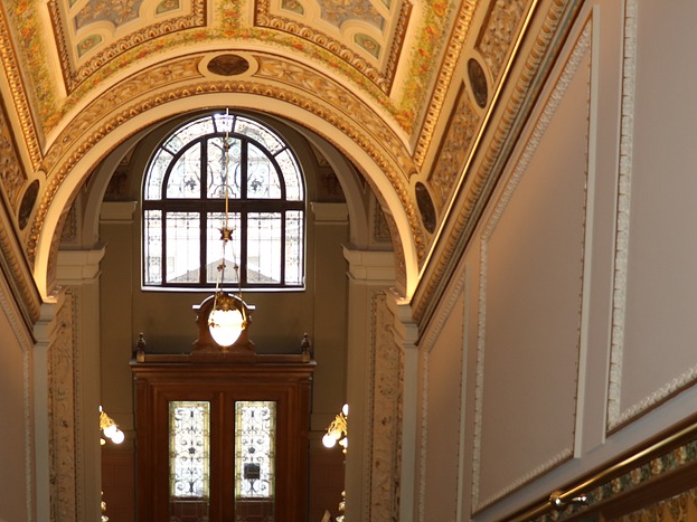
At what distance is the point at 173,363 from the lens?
16.0 metres

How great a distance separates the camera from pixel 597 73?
4882 mm

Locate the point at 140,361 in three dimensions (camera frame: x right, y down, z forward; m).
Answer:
(-2.61, 1.26, 15.93)

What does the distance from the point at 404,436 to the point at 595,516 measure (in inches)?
225

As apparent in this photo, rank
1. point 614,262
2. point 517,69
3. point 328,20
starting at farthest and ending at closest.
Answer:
point 328,20 > point 517,69 > point 614,262

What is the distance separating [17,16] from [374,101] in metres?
2.80

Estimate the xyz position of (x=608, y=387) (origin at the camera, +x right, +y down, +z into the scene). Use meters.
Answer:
(0.90, 0.44, 4.57)

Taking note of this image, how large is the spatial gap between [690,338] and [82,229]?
10.1 m

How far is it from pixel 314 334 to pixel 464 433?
8.94 m

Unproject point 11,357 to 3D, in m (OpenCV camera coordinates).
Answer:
(-2.27, 0.65, 8.52)

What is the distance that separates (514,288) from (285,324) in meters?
10.4

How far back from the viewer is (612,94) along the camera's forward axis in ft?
15.3

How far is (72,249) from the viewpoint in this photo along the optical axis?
13006 mm

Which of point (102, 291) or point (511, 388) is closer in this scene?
point (511, 388)

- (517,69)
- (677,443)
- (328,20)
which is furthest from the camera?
(328,20)

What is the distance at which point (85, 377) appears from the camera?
12.7m

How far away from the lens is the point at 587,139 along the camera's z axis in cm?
498

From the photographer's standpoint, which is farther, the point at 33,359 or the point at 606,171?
the point at 33,359

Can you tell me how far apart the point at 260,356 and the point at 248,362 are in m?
0.22

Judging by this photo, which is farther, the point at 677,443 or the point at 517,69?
the point at 517,69

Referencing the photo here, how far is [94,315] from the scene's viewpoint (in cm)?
1288

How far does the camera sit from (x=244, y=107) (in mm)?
9627

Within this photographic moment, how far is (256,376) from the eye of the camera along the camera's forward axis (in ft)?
53.1
